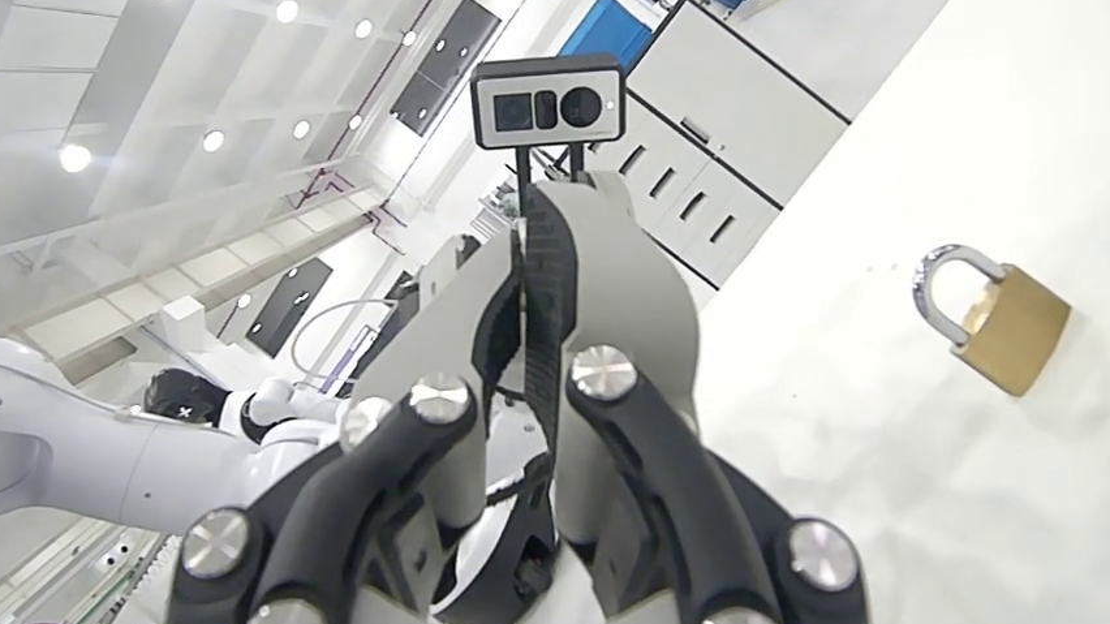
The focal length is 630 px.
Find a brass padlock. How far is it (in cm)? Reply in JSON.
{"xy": [1009, 336], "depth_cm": 24.4}
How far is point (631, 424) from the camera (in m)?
0.076
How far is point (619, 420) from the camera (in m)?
0.078
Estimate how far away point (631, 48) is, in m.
2.510
